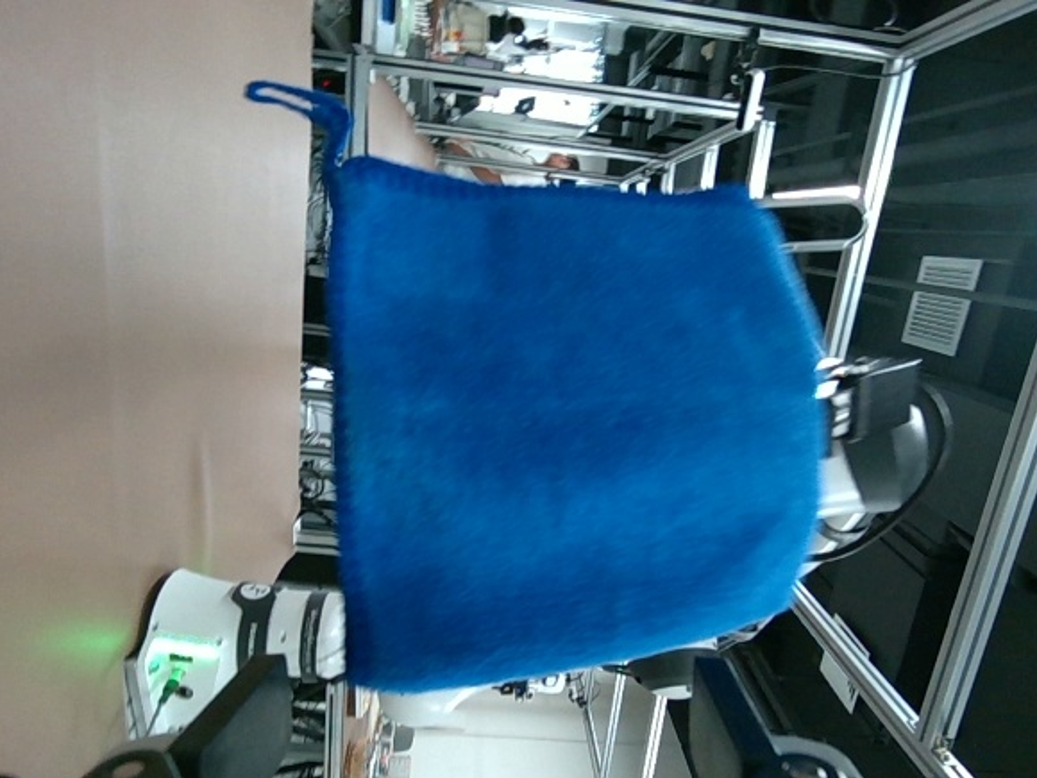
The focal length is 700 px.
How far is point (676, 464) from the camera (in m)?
0.187
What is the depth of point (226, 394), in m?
1.044
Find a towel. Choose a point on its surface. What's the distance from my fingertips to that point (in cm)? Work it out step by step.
Where the fingertips would meet: pixel (491, 699), depth ≈ 16.4 cm
Towel: pixel (564, 421), depth ≈ 18.3 cm
Forward = object depth - fingertip depth = 18.3 - 16.4 = 1.9 cm
Right of the fingertips ≈ 1.8 cm
Down from the fingertips ≈ -6.6 cm
Distance = √(forward² + right² + down²) = √(1.9² + 1.8² + (-6.6)²) = 7.1 cm
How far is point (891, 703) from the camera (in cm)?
121.5
